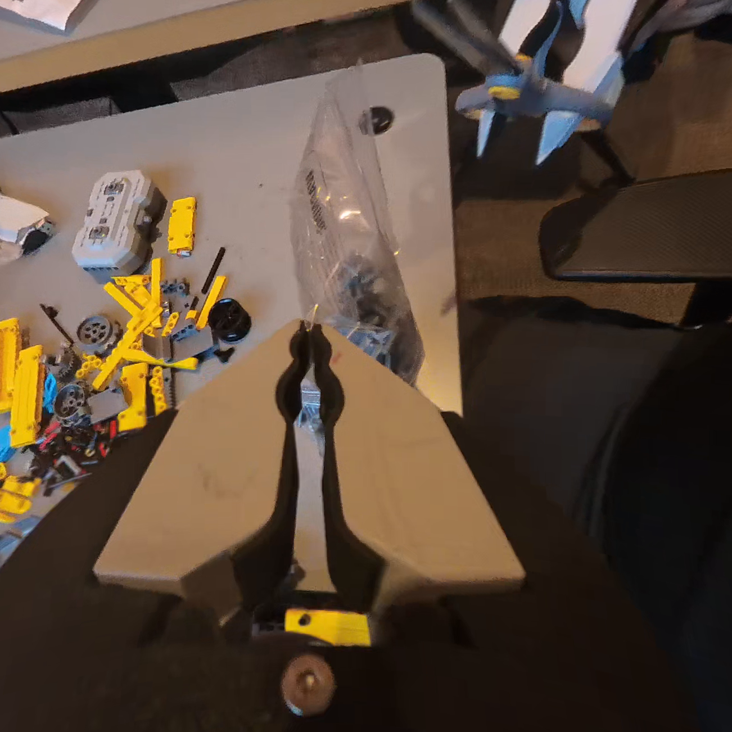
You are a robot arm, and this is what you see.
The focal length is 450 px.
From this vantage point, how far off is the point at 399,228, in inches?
15.0 inches
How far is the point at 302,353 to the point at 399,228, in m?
0.284 metres
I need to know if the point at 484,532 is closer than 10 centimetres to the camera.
yep
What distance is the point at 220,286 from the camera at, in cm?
37.8 centimetres
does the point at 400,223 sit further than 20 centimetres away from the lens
yep
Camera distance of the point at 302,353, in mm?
122 millimetres
